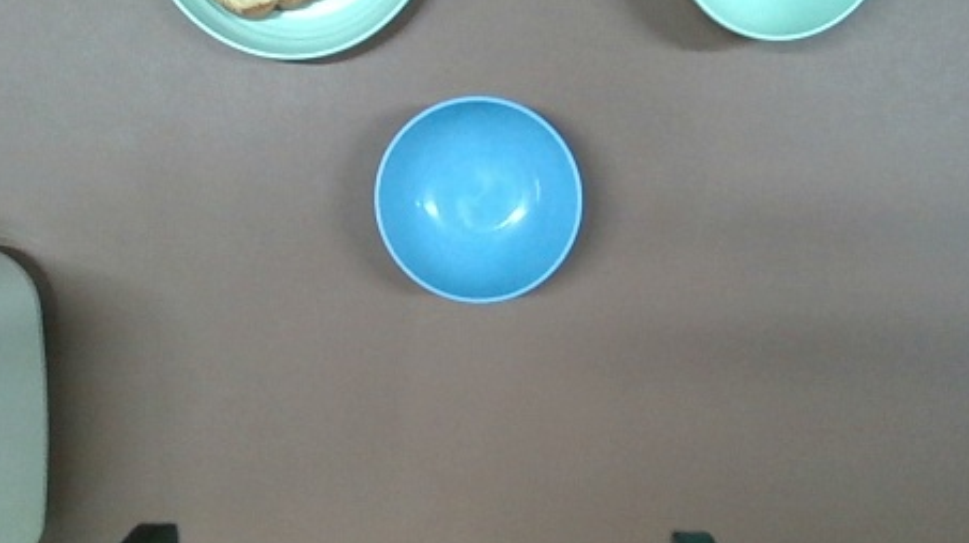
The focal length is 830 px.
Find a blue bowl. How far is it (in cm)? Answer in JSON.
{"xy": [478, 180], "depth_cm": 58.1}
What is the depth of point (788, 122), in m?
0.58
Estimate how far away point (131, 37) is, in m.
0.58
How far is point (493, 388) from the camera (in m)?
0.62
